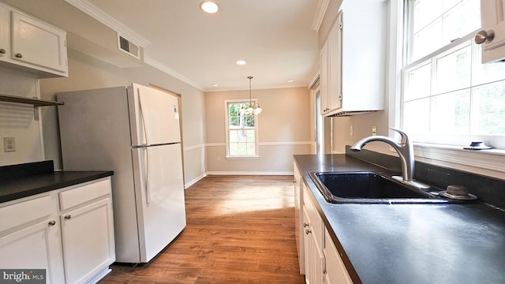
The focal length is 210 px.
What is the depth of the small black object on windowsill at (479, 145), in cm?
85.8
